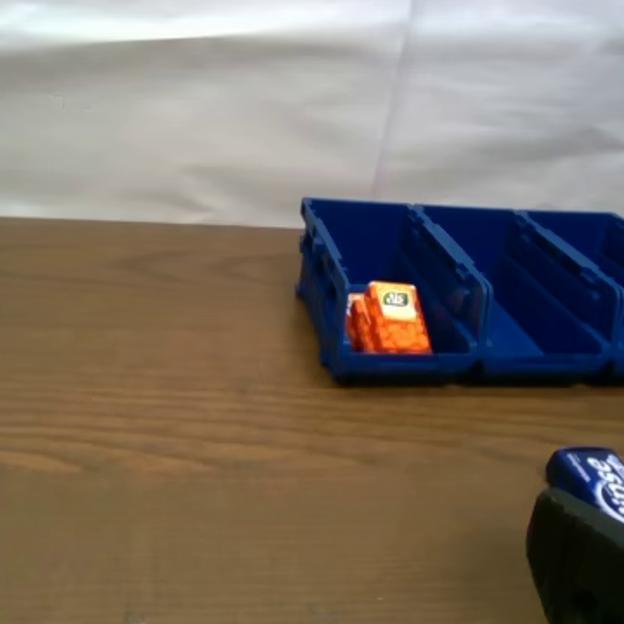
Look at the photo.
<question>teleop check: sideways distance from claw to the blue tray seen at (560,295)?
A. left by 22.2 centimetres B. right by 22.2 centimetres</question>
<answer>B.</answer>
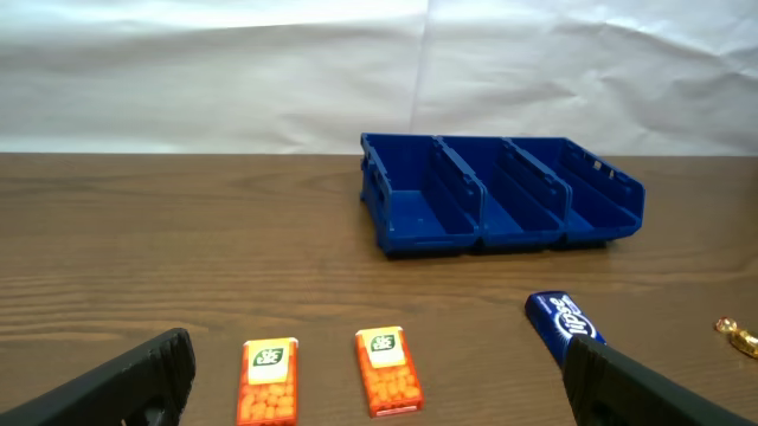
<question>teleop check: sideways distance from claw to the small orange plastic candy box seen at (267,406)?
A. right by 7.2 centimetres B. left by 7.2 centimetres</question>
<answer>B.</answer>
